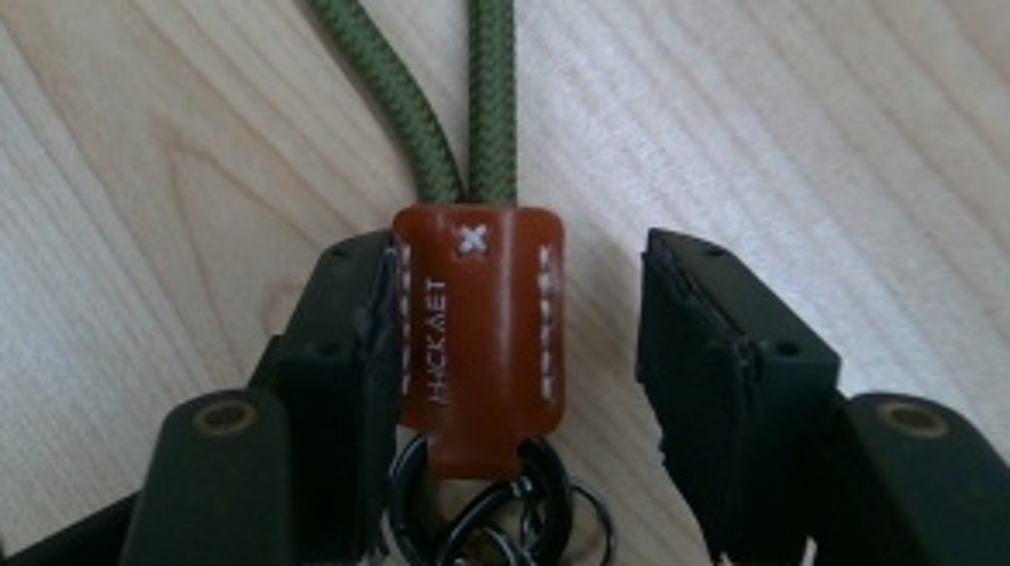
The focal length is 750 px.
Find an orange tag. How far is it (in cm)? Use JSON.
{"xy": [480, 253], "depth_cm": 10.6}
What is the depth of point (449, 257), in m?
0.106
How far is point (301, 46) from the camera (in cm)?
11.9
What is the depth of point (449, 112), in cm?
11.8
